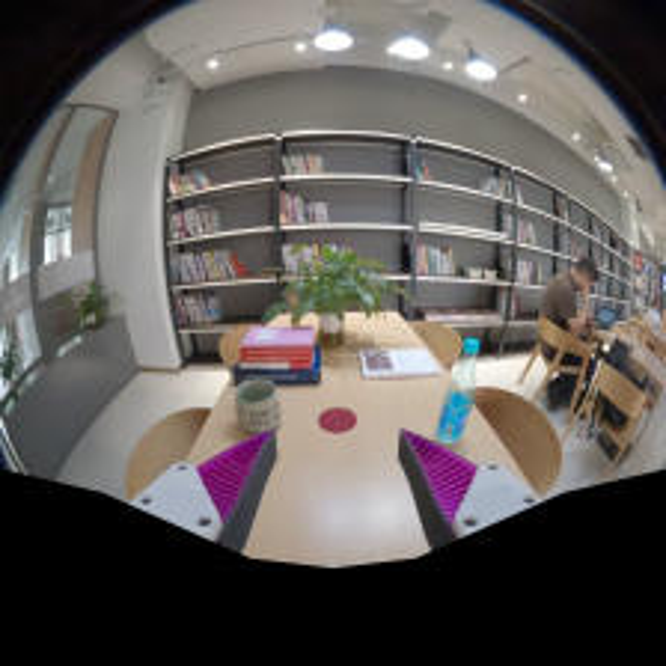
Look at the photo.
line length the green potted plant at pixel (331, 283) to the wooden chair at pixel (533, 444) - 81 cm.
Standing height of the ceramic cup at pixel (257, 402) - 9 cm.
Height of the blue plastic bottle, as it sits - 22 cm.
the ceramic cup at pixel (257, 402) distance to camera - 50 cm.
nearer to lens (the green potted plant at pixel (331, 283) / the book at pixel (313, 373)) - The book.
